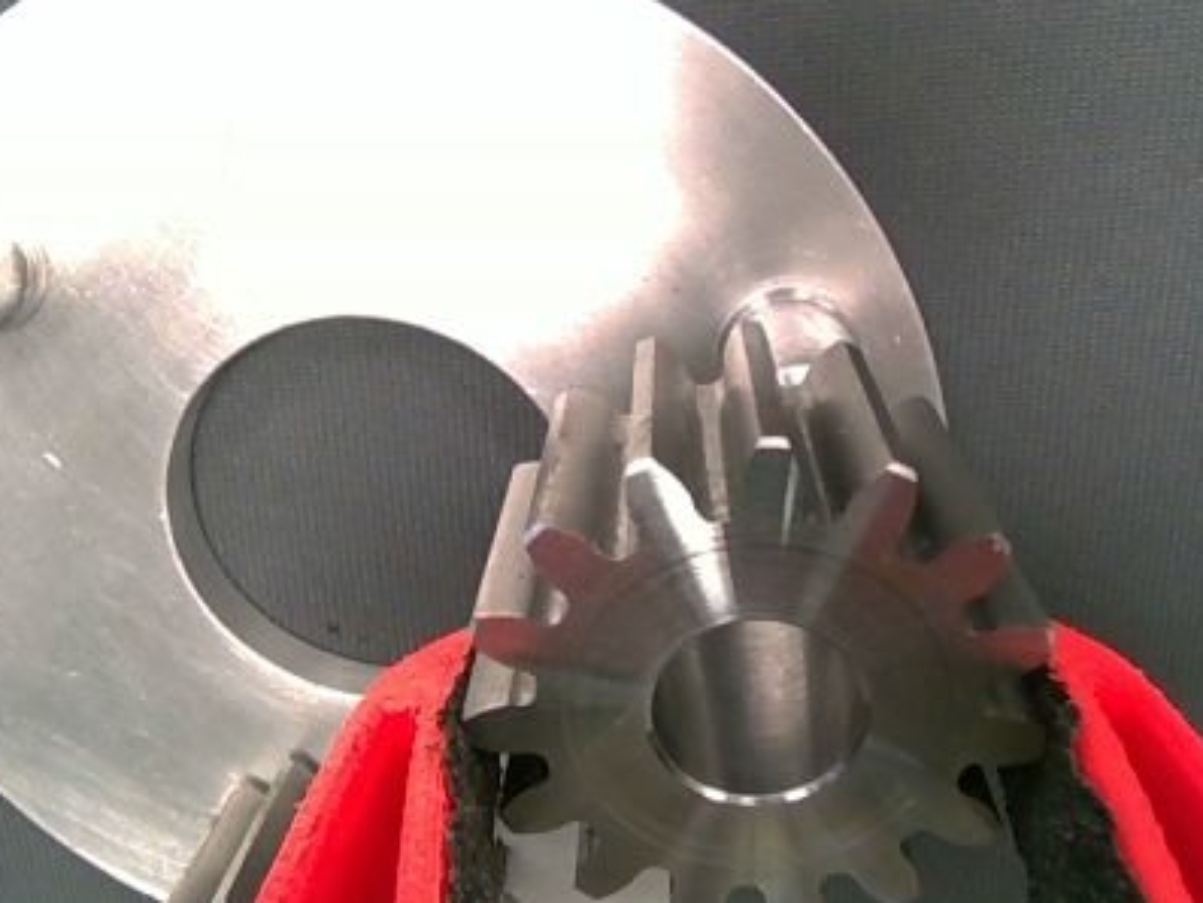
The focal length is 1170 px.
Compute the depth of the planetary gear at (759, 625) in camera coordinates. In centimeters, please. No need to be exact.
9 centimeters

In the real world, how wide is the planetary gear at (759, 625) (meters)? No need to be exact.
0.04 meters

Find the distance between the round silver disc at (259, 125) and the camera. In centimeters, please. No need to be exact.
13 centimeters

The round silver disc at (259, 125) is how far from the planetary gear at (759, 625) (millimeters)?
79 millimeters

